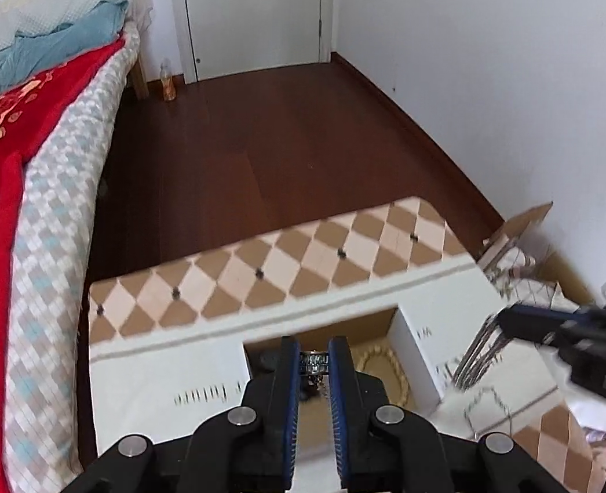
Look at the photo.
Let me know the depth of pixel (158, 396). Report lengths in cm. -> Close to 37.4 cm.
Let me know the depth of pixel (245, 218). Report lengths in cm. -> Close to 119.0 cm.
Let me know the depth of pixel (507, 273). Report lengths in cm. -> Close to 77.0 cm.
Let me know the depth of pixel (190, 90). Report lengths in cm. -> Close to 187.5 cm.
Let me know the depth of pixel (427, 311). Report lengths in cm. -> Close to 45.0 cm.
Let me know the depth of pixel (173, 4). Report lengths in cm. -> Close to 154.6 cm.
